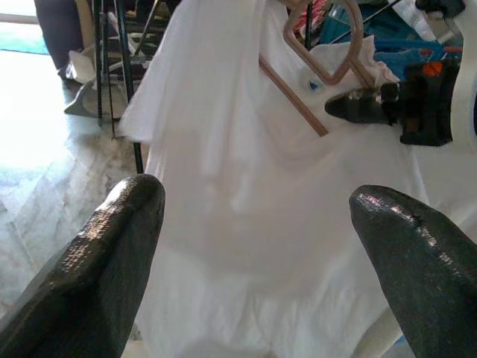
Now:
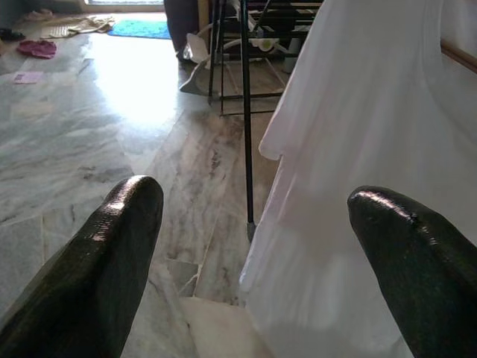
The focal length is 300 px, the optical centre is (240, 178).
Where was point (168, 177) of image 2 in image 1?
[53, 209]
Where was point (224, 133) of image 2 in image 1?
[118, 156]
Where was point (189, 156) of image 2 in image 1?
[79, 184]
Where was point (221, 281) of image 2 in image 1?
hidden
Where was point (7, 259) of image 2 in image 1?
out of view
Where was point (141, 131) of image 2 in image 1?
[16, 159]
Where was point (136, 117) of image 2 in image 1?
[7, 143]
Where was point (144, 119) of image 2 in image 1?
[19, 145]
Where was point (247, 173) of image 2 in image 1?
hidden
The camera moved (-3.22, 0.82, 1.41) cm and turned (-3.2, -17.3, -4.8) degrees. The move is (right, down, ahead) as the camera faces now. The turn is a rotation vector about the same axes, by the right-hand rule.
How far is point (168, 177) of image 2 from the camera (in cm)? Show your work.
Match in image 1: (53, 209)
Lens distortion: small
Corrected for the turn = (53, 209) rotated by (3.2, 17.3, 4.8) degrees = (161, 179)
Parallax in x = 161 - 168 = -7 px, too small to triangulate
Estimated depth ≈ 107.1 cm
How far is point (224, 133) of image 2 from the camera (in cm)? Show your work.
Match in image 1: (118, 156)
Lens distortion: small
Corrected for the turn = (118, 156) rotated by (3.2, 17.3, 4.8) degrees = (217, 135)
Parallax in x = 217 - 224 = -7 px, too small to triangulate
Estimated depth ≈ 127.1 cm
